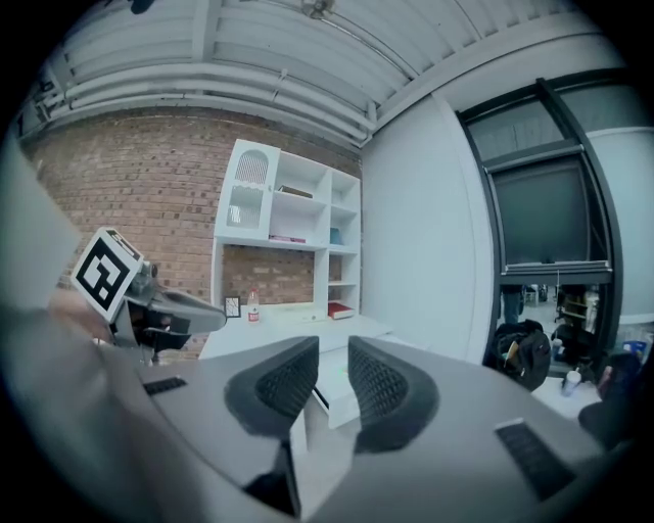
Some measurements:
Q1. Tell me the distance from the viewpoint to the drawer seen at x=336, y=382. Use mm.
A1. 534

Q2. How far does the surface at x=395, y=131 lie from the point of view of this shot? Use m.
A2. 1.254

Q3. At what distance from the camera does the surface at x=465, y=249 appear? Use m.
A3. 0.791

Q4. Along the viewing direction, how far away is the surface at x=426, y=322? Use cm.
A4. 97.5

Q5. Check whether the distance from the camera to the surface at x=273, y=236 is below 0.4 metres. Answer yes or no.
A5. No

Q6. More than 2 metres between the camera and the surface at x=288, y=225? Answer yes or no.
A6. No

